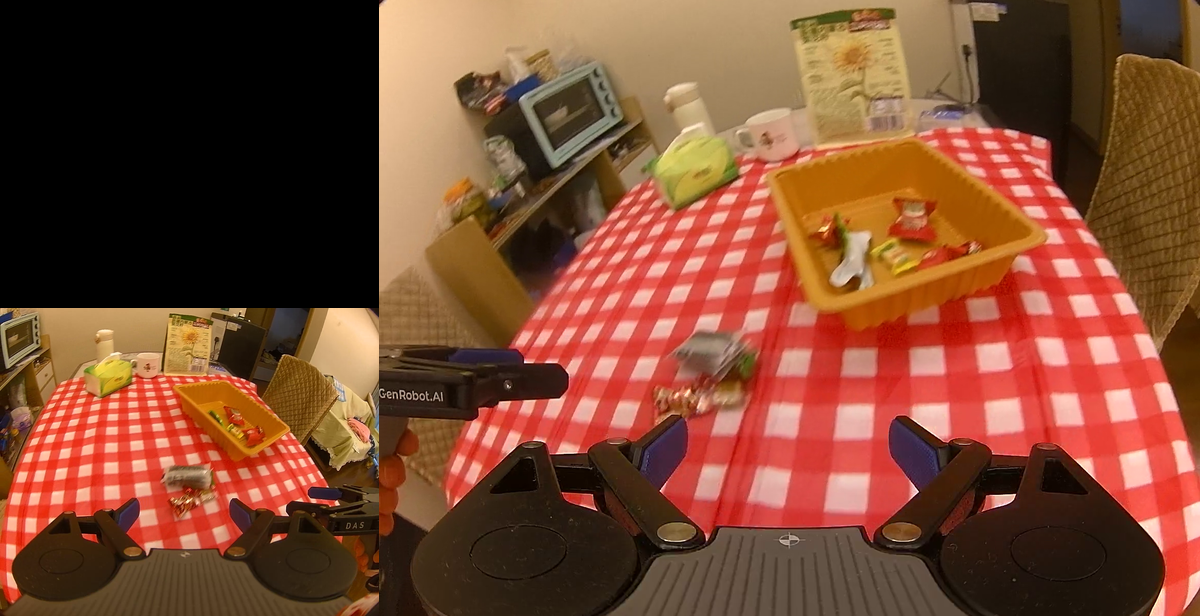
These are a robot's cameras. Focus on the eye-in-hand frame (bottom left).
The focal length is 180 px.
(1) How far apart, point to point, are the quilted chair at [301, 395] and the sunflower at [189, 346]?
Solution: 68 cm
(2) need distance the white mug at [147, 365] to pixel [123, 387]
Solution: 12 cm
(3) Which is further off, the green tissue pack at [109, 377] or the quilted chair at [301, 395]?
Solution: the quilted chair
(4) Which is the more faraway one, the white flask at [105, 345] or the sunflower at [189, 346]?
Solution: the sunflower
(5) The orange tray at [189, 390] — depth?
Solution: 47 cm
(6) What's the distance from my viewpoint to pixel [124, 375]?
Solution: 50 cm
